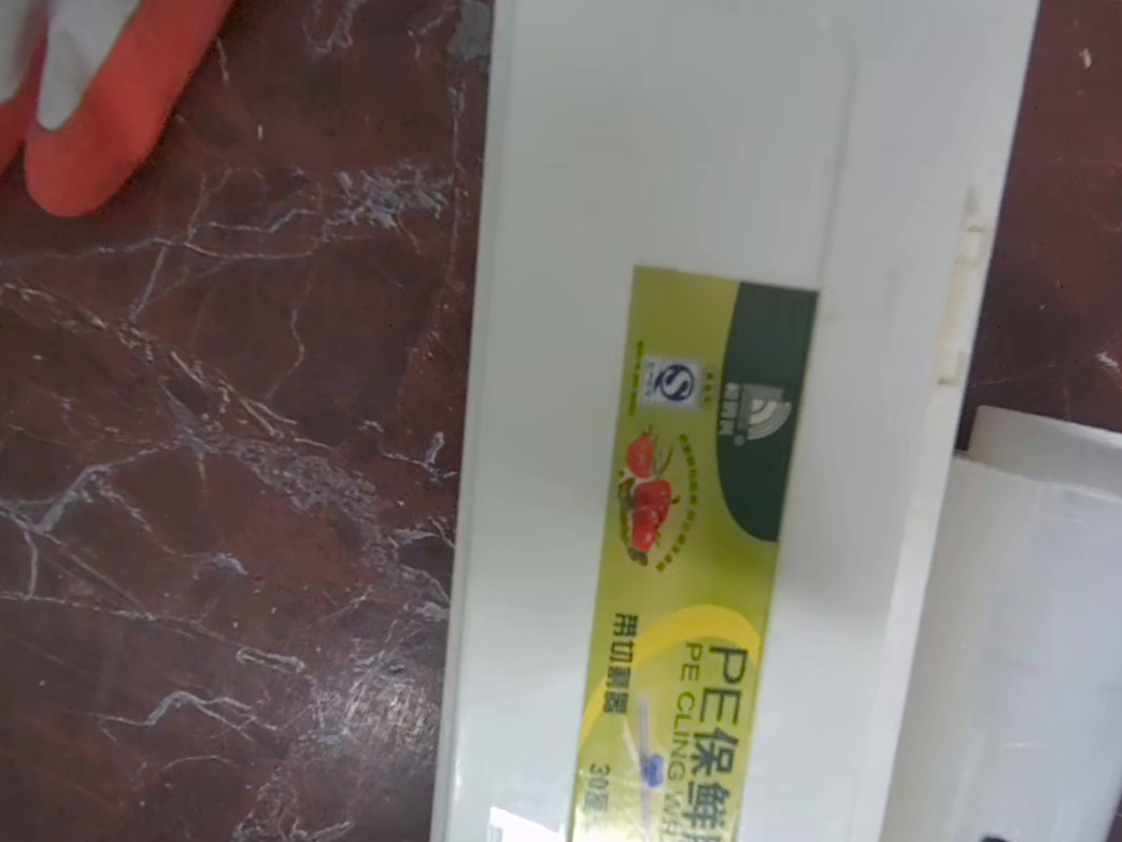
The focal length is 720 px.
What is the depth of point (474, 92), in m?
0.190
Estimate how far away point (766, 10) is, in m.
0.105
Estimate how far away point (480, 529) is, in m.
0.116
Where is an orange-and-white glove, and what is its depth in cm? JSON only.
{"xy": [24, 6], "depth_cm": 16.0}
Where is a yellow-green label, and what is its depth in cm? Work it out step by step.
Location: (694, 604)
Opposite edges: (586, 687), (754, 710)
Apparent size = √((754 − 586)² + (710 − 687)²) = 170 px
Real size ≈ 3.0 cm
Depth = focal length × real size ÷ apparent size = 720 × 3.0 ÷ 170 = 12.7 cm
